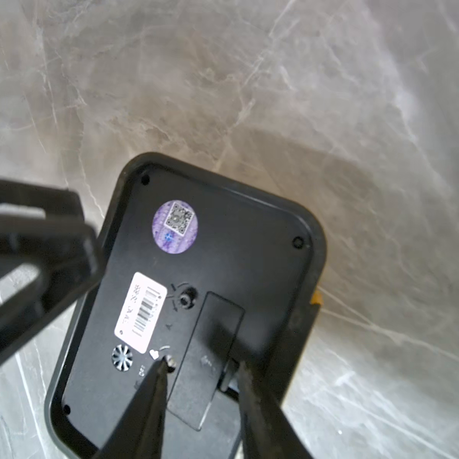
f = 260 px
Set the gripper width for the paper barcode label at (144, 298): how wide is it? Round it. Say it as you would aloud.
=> two centimetres
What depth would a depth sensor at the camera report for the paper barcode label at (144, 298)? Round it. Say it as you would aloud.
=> twelve centimetres
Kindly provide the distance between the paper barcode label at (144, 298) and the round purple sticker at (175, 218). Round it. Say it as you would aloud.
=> four centimetres
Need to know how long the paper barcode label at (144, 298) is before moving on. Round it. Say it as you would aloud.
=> three centimetres
